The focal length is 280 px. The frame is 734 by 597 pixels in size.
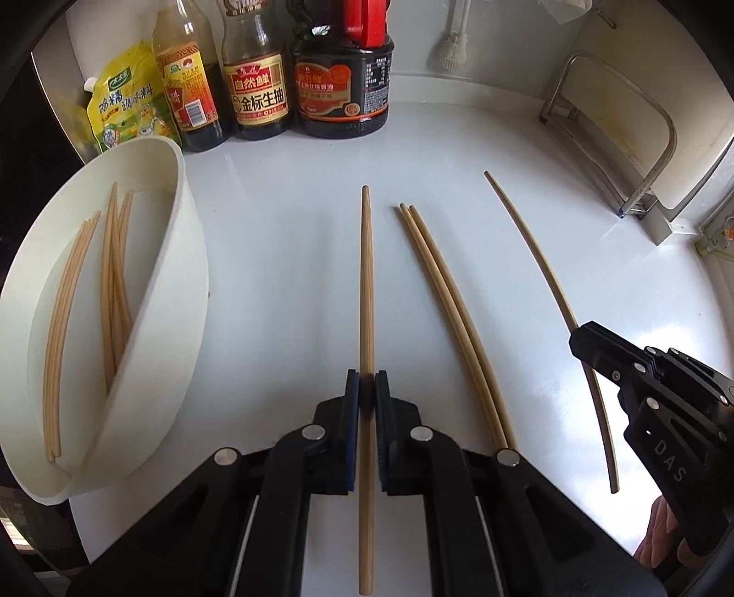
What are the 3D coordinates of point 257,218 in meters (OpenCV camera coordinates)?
(-0.088, -0.071, 0.207)

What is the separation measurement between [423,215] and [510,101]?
0.309 meters

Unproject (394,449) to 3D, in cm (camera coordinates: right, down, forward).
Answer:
(0.8, 4.2, 7.6)

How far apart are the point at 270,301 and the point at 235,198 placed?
0.113 meters

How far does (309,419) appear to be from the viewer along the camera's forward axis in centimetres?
14.8

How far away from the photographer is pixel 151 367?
93 millimetres

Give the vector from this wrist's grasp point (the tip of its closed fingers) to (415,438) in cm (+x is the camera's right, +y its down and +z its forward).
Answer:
(1.5, 0.5, -5.3)

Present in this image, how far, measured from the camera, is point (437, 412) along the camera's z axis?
0.152 m

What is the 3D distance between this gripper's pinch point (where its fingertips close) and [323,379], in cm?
3.8

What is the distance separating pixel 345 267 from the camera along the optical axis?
190mm

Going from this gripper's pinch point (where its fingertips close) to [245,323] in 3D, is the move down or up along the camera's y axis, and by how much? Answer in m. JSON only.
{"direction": "up", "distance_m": 0.024}

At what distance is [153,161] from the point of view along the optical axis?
159 mm

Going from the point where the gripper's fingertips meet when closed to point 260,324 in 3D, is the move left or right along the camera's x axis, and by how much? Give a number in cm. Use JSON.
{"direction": "left", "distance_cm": 6.7}

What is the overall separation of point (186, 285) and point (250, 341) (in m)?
0.058

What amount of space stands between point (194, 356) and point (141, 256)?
0.101 metres

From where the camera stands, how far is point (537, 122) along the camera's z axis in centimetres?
31.9

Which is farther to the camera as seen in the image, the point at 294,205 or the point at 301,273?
the point at 294,205

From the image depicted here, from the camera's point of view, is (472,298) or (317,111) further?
(317,111)

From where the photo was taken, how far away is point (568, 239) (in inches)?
8.46

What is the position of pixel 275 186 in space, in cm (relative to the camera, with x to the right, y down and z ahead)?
(-8.0, -10.6, 22.2)

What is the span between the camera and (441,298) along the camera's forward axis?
0.180m

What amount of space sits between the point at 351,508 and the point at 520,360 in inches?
5.54

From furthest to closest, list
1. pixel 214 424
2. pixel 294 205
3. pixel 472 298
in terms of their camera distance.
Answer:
pixel 294 205 → pixel 472 298 → pixel 214 424

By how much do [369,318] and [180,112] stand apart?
292 millimetres

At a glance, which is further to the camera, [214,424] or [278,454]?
[214,424]

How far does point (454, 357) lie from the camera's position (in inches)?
6.56

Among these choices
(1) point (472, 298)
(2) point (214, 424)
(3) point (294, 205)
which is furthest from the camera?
(3) point (294, 205)
